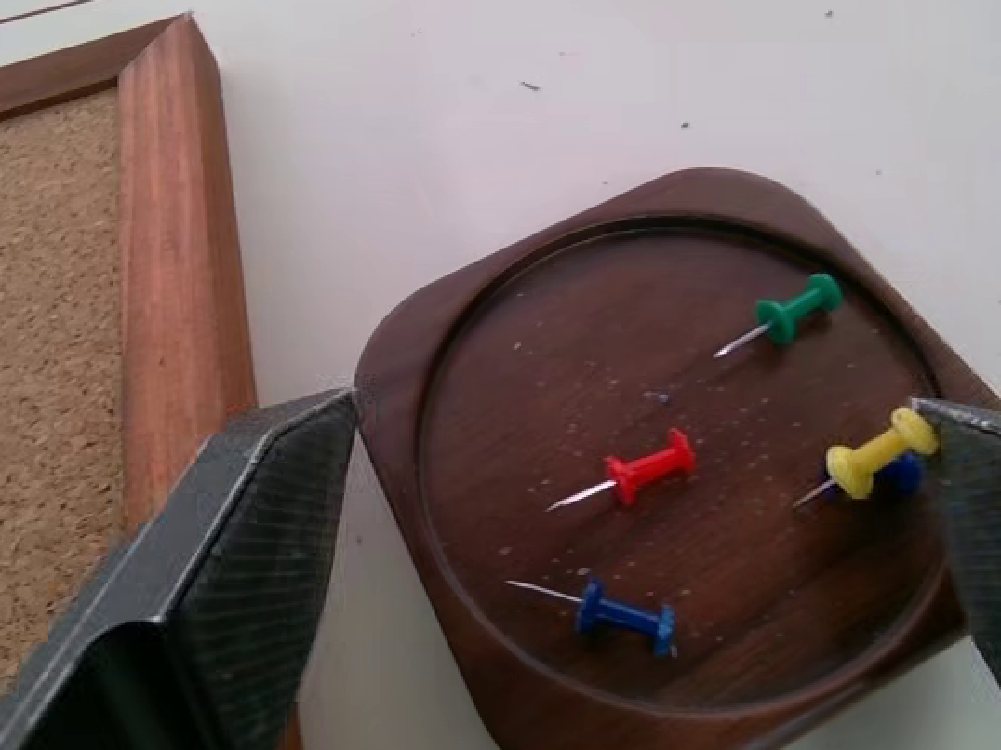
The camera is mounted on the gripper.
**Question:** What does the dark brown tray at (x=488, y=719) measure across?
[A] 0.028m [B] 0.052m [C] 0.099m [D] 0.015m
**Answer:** C

